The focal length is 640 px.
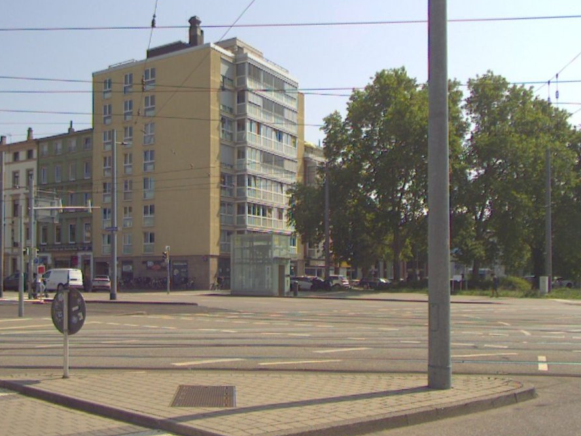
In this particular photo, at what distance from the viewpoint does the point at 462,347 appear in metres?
12.4

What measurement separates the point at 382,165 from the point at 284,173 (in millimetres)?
15636

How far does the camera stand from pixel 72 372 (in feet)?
25.3

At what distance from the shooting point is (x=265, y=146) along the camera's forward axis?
69.2 meters

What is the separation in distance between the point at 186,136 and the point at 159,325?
48.6 m

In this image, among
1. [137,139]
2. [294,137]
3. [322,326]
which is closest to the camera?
[322,326]

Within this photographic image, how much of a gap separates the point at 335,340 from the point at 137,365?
17.5ft

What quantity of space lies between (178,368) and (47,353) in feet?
8.99

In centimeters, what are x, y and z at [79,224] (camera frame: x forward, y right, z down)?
(6908, -2342, 61)

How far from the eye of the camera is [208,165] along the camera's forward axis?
61949 mm

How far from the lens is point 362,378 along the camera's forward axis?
7.89 metres

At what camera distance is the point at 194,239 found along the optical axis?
2427 inches

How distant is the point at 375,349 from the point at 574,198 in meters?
58.2

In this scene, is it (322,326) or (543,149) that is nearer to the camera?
(322,326)

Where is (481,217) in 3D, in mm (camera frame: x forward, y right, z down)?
(66056, 17818, 112)

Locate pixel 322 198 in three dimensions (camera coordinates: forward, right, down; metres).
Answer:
(58.36, 2.56, -1.59)

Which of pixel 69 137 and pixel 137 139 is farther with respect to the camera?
pixel 69 137

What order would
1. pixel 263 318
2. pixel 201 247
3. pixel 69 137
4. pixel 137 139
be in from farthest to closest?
pixel 69 137, pixel 137 139, pixel 201 247, pixel 263 318

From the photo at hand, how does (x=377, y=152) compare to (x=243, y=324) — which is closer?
(x=243, y=324)

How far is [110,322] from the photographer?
16.7 meters

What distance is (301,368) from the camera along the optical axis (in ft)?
27.9

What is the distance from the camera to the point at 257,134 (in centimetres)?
6797

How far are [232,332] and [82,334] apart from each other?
3.35m
